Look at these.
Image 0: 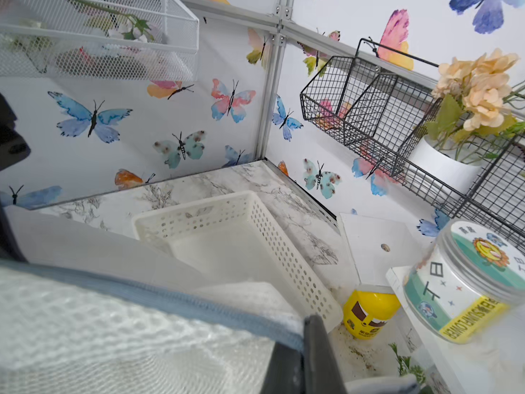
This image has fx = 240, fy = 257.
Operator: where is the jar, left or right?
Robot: Right.
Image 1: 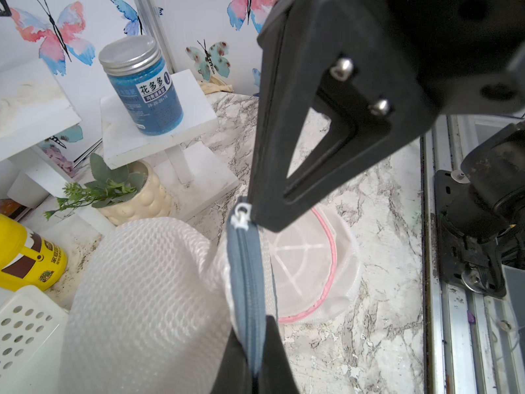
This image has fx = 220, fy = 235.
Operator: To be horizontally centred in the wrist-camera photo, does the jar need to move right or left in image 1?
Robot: Right.
